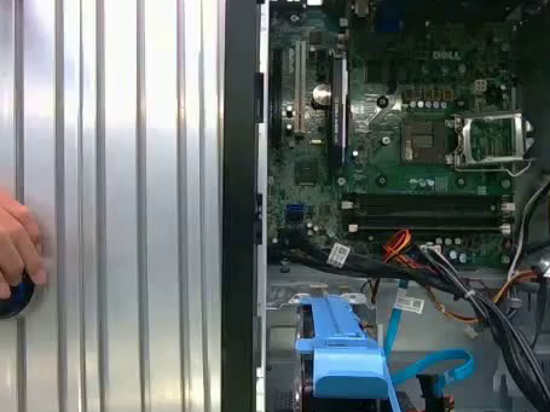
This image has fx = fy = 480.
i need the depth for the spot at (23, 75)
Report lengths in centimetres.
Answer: About 49.1 centimetres.
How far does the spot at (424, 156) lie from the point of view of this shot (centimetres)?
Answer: It's about 44.6 centimetres away.
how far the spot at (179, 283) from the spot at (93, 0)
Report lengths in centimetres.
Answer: Roughly 29.1 centimetres in a straight line.
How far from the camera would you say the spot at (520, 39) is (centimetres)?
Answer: Its depth is about 45.0 centimetres.
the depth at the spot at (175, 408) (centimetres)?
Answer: About 46.3 centimetres from the camera.
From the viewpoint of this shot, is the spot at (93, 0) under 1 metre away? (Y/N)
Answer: Y
